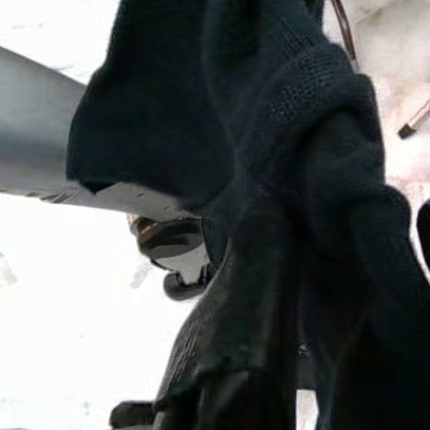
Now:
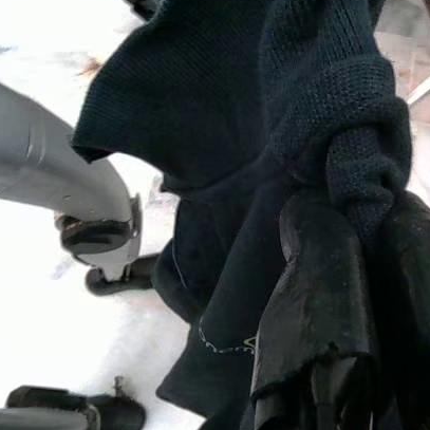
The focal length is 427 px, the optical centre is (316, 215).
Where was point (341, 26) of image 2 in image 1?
moved
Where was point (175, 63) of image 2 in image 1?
on the gripper
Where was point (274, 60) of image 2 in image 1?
on the gripper
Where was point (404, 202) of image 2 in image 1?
on the gripper
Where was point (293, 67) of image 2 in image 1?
on the gripper
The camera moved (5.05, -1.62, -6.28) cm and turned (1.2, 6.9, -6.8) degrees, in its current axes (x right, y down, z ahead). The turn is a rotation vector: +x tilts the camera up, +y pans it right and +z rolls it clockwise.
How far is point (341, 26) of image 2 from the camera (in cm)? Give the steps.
Same point in image 1: it moved, so can't triangulate
Depth by eye ≈ 8.0 cm
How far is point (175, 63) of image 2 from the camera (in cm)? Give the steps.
Same point in image 1: it moves with the camera, so can't triangulate
Depth by eye ≈ 11.5 cm
